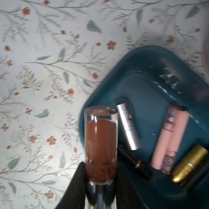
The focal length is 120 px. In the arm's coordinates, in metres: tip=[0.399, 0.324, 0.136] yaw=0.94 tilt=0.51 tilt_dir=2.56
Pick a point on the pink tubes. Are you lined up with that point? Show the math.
Pink tubes: at (172, 140)
Spot straight below the gripper: (103, 169)
Offset right in the picture ≈ 0.114 m
Offset up in the picture ≈ -0.003 m
Picture right, in the arm's axes = (cos(yaw), sin(yaw)) = (cos(0.94), sin(0.94)) = (0.590, 0.808)
Picture up, in the arm's axes = (-sin(yaw), cos(yaw)) = (-0.808, 0.590)
Move = offset right · picture right + offset up · picture up = 0.114 · (0.590, 0.808) + (-0.003) · (-0.808, 0.590) = (0.070, 0.090) m
Goal = tip + move = (0.399, 0.324) + (0.070, 0.090) = (0.469, 0.414) m
Distance to move = √(0.070² + 0.090²) = 0.114 m
Lined up (within 0.02 m)? 0.114 ≥ 0.02, so no
